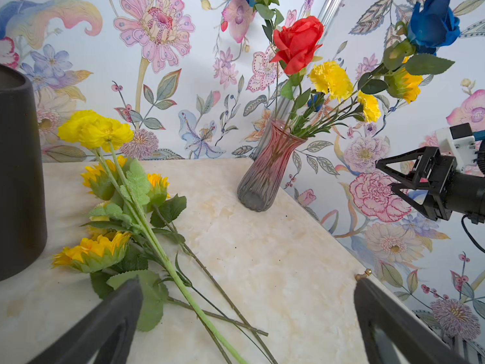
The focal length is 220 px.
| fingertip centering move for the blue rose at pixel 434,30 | 226 millimetres right, then 108 millimetres up |
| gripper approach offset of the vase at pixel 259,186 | 404 millimetres |
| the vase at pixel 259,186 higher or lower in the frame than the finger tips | Higher |
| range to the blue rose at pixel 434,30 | 265 millimetres |
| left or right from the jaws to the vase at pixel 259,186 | Right |
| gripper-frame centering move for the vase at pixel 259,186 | 26 millimetres right, then 195 millimetres down |
